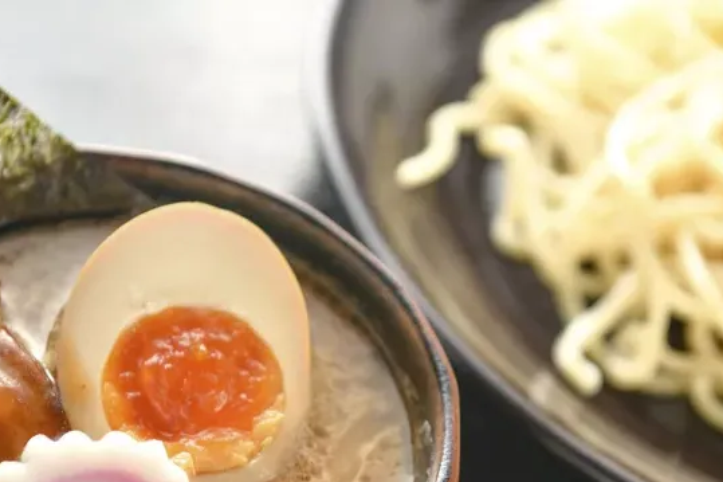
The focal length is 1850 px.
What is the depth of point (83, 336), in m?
0.32
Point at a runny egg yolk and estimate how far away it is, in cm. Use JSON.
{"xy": [195, 387], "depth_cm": 32.3}
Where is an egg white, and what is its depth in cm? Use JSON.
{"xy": [187, 279], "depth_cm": 32.7}
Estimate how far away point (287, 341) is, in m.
0.33
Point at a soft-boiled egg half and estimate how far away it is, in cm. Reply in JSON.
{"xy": [189, 345], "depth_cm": 32.6}
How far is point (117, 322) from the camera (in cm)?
32.3
